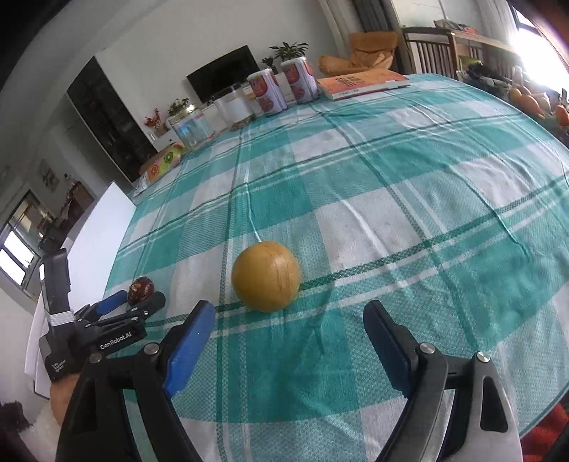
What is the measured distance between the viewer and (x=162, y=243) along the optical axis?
0.953 feet

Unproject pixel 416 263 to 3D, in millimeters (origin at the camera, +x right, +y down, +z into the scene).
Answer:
(94, 14, 140)

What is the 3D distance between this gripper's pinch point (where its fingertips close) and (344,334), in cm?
4.2

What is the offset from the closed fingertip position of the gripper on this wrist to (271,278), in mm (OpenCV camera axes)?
(-11, -15, 7)

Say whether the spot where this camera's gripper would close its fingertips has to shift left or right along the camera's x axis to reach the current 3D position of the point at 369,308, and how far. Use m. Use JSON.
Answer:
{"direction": "right", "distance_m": 0.040}

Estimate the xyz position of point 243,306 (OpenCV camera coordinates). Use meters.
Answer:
(-0.037, 0.051, 0.172)

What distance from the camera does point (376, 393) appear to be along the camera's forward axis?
99mm

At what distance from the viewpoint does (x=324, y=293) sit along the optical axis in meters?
0.15

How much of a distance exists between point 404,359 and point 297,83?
1.811 feet

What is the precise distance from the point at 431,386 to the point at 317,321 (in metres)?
0.10

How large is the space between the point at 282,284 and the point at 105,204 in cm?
46.8

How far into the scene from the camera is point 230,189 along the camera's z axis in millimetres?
301

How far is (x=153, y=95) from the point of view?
2.05 m

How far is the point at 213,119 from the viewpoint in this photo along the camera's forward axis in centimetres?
236.9

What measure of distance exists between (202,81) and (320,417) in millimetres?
3143

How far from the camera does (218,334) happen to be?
0.16 m

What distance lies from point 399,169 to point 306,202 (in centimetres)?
10.9

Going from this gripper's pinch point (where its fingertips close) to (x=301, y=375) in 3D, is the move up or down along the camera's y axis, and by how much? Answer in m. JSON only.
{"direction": "down", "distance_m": 0.048}

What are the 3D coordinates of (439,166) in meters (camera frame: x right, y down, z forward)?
(0.164, -0.084, 0.186)

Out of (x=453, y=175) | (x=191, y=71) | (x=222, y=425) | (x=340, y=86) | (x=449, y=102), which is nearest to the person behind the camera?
(x=222, y=425)

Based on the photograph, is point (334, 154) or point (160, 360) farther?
point (334, 154)

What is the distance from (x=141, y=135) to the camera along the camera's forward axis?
234.1cm

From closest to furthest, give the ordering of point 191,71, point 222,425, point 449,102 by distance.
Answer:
point 222,425, point 449,102, point 191,71

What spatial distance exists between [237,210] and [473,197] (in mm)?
260

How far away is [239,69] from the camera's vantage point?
203.1 centimetres

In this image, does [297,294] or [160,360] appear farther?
[297,294]

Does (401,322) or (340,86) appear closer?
(401,322)
